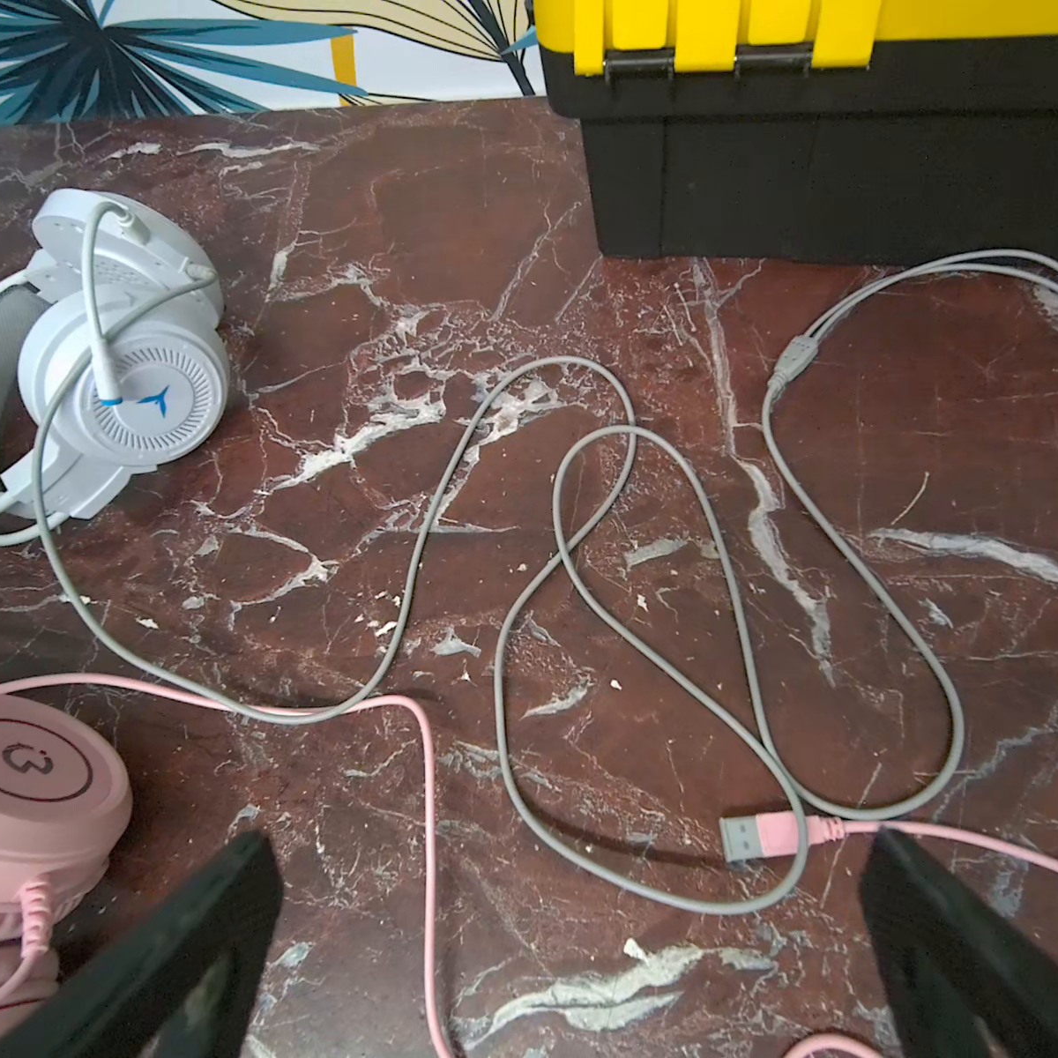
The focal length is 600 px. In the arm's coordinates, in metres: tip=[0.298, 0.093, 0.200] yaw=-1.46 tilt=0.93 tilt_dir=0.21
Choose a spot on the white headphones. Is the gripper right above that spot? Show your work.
White headphones: at (113, 299)
Going straight down, the gripper lands at: (615, 837)
Gap right in the picture ≈ -0.240 m
Gap up in the picture ≈ 0.231 m
Picture right, in the arm's axes = (cos(yaw), sin(yaw)) = (cos(-1.46), sin(-1.46)) = (0.111, -0.994)
Picture up, in the arm's axes = (-sin(yaw), cos(yaw)) = (0.994, 0.111)
Move = gap right · picture right + gap up · picture up = -0.240 · (0.111, -0.994) + 0.231 · (0.994, 0.111) = (0.203, 0.264) m
Target = tip + move = (0.298, 0.093) + (0.203, 0.264) = (0.501, 0.357) m
Length of the move = √(0.203² + 0.264²) = 0.333 m
Lined up (within 0.02 m)? 0.333 ≥ 0.02, so no
